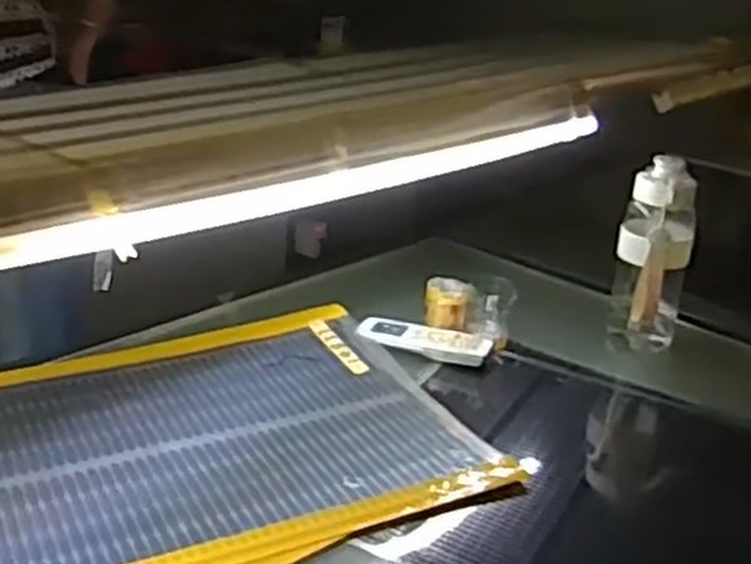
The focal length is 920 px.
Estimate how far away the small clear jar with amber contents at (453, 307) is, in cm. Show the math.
Endpoints: (449, 277), (449, 330)
True size ≈ 6.4 cm
Apparent size = 330 − 277 = 53 px
Depth = focal length × true size / apparent size = 920 × 6.4 / 53 = 111.1 cm
